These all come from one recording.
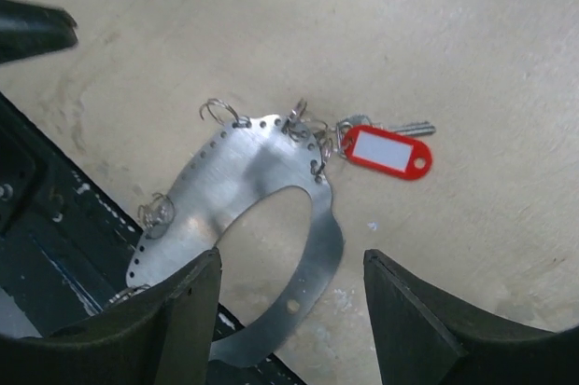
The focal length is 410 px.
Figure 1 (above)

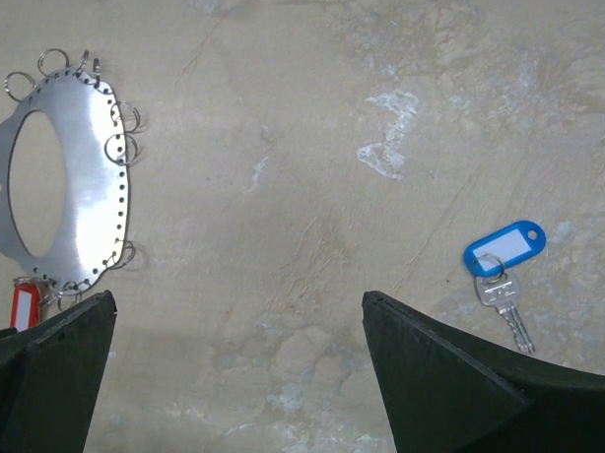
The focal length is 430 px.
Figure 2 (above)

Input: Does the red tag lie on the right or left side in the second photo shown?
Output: Left
